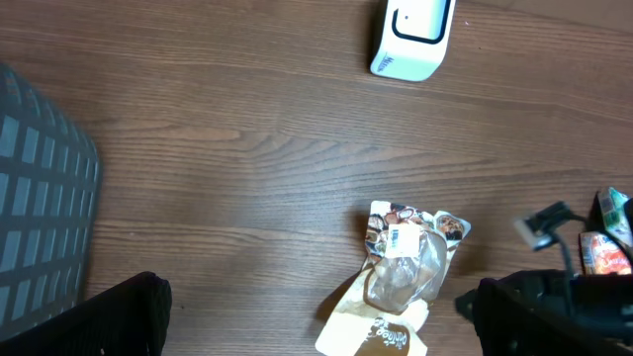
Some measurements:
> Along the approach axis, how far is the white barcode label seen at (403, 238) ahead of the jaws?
Approximately 9.7 inches.
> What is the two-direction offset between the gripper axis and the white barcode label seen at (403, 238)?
Move the gripper 4.0 inches to the right and 6.4 inches down.
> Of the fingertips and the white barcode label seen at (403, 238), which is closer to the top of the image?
The white barcode label seen at (403, 238) is closer to the top edge than the fingertips.
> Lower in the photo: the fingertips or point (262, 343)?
In the photo, point (262, 343) appears lower than the fingertips.
